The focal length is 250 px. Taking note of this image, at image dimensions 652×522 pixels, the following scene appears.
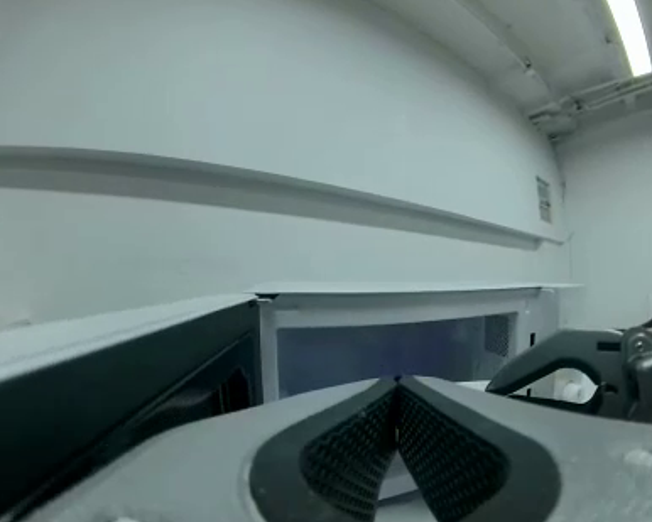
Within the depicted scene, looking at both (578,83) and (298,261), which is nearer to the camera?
(298,261)

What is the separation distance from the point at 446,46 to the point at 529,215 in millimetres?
1991

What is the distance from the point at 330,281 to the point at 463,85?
218.4 centimetres

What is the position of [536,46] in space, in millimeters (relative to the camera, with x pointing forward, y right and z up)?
(1506, 1957, 2246)

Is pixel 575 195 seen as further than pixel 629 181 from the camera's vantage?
Yes

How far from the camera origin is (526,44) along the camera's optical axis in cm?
153.9

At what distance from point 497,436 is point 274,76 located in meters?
1.644

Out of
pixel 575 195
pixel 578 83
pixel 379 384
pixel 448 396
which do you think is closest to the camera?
pixel 448 396

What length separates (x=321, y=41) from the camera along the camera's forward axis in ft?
4.460

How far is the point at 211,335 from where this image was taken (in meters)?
0.145

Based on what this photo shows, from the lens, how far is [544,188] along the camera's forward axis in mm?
2376

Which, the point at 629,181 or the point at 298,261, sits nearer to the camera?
the point at 298,261

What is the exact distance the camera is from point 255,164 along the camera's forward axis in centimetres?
122.7

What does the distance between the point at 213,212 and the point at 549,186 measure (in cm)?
373.8

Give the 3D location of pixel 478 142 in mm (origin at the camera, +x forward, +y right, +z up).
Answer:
(1869, 1318, 1087)

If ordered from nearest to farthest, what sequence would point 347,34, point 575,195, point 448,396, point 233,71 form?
point 448,396 → point 233,71 → point 347,34 → point 575,195

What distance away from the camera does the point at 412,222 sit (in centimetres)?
172.3

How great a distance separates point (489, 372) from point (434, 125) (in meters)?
1.913

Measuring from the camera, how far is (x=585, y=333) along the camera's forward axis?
109 mm

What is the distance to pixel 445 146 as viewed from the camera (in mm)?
1696

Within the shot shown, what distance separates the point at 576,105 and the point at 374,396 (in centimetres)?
364.0

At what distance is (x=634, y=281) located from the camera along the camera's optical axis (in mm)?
1674

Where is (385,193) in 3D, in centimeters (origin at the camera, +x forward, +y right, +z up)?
(147.4, 34.8, 41.0)
